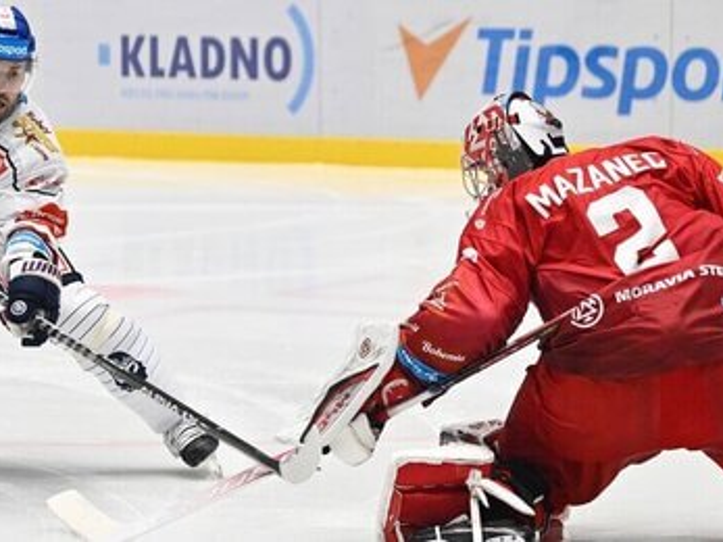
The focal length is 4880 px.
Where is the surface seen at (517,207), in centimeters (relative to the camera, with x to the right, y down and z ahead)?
(24, -10, 764)

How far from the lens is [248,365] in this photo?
1218cm

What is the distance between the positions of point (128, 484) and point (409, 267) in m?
6.32

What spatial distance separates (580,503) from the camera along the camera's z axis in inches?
311

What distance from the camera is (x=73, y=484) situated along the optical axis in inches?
372

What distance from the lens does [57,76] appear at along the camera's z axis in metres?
21.8

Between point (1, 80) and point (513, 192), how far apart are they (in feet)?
6.10

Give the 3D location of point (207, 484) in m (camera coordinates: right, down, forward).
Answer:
(-0.30, 0.42, 9.49)

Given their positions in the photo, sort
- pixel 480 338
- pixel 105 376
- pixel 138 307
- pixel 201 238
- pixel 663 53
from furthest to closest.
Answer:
pixel 663 53, pixel 201 238, pixel 138 307, pixel 105 376, pixel 480 338

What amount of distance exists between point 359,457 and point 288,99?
13809 mm

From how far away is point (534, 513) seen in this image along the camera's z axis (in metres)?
7.55

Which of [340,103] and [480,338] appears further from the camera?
[340,103]

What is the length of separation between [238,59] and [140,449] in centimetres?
1115

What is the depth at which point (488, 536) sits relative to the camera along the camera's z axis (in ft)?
24.5

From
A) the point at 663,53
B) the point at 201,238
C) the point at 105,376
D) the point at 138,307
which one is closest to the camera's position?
the point at 105,376

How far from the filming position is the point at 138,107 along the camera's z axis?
70.9 ft

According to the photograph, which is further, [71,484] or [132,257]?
[132,257]

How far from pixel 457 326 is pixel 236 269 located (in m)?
8.31

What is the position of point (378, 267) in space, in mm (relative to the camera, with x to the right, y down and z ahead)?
(54, -10, 15714)

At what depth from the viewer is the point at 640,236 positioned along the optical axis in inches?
299

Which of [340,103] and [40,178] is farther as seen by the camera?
[340,103]

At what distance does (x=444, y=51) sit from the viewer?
20.8 meters

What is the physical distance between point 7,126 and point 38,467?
2.32ft
